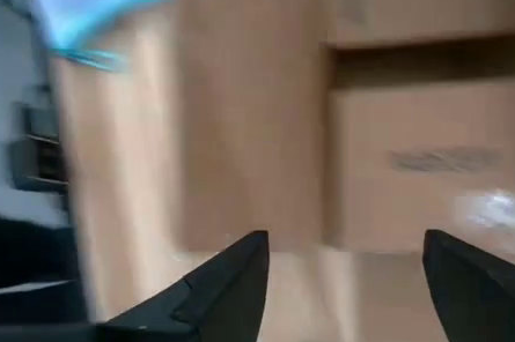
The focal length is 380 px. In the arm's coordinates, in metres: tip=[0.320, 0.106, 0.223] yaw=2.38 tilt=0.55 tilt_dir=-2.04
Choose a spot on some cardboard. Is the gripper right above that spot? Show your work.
Cardboard: at (391, 9)
Where the gripper would land: (371, 249)
Offset right in the picture: about 0.020 m
Offset up in the picture: about 0.161 m
Picture right, in the arm's axes = (cos(yaw), sin(yaw)) = (cos(2.38), sin(2.38)) = (-0.724, 0.690)
Picture up, in the arm's axes = (-sin(yaw), cos(yaw)) = (-0.690, -0.724)
Move = offset right * picture right + offset up * picture up = 0.020 * (-0.724, 0.690) + 0.161 * (-0.690, -0.724) = (-0.126, -0.103) m
Target = tip + move = (0.320, 0.106) + (-0.126, -0.103) = (0.194, 0.003) m
Distance to move = sqrt((-0.126)^2 + (-0.103)^2) = 0.163 m
Lined up (within 0.02 m)? 0.163 >= 0.02, so no
